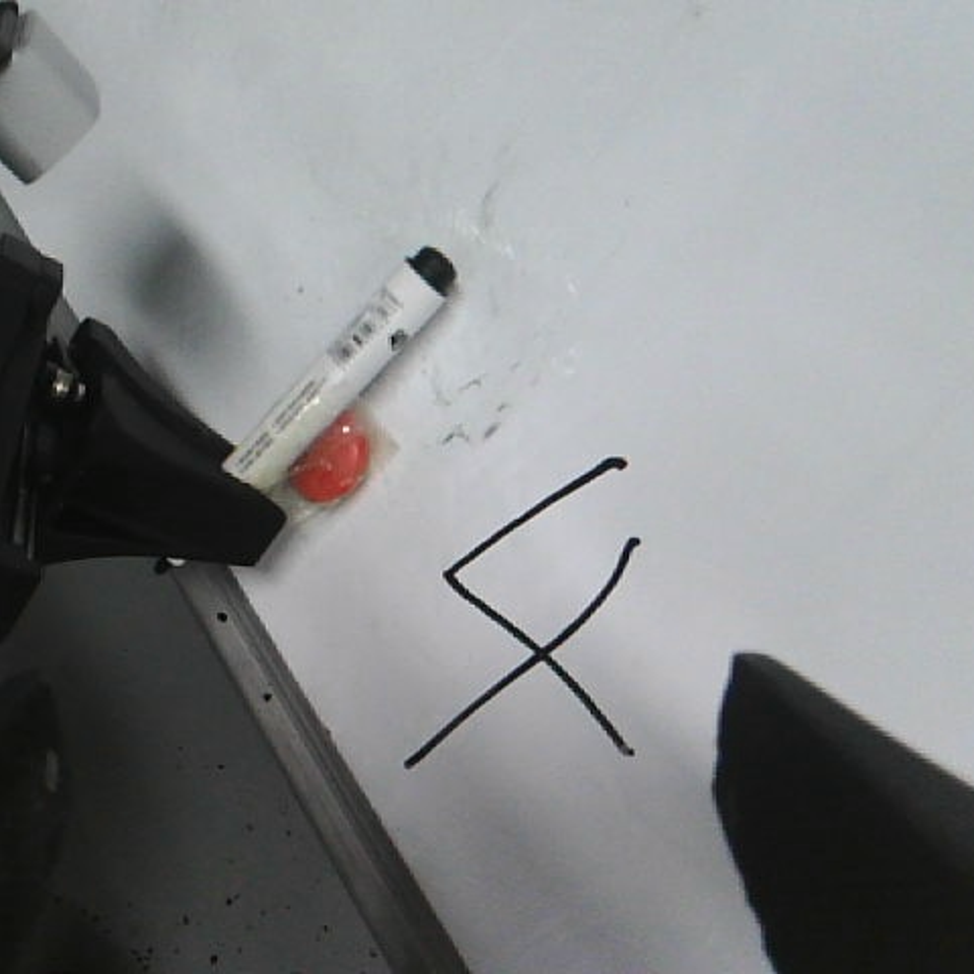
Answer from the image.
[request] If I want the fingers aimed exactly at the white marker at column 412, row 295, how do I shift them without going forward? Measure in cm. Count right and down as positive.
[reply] (0.7, -1.9)
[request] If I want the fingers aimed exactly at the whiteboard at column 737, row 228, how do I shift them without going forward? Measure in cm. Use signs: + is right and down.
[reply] (8.4, -4.0)
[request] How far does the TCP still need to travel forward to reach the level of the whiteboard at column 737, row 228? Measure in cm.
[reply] 14.5
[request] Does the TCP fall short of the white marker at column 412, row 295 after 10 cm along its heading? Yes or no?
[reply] Yes.
